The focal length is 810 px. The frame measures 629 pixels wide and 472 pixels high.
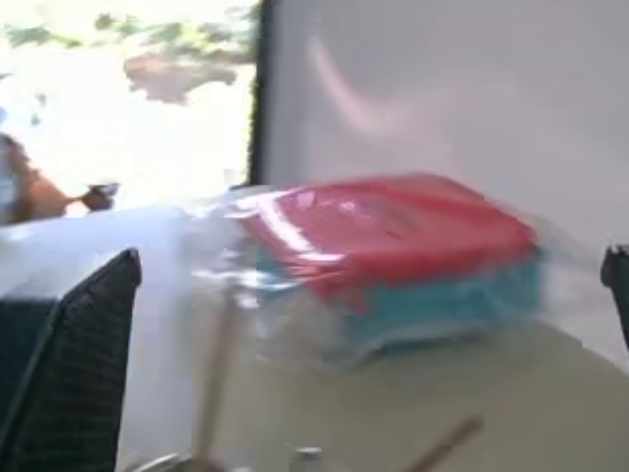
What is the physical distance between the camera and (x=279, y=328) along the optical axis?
60.6cm

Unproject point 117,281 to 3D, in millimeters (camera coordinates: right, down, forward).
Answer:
(-23, 5, 91)

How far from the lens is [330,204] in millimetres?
750

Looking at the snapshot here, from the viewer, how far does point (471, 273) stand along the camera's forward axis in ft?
2.329

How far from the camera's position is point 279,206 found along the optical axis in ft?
2.417

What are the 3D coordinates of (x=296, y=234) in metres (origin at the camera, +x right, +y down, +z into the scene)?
(-0.016, -0.001, 0.686)

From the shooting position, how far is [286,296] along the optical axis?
620 millimetres

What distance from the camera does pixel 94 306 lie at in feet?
0.272

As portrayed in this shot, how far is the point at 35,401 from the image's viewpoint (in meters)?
0.066

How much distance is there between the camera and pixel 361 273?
655 millimetres

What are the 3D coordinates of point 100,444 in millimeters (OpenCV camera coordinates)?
(-22, 22, 83)

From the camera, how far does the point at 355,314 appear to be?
2.097 ft
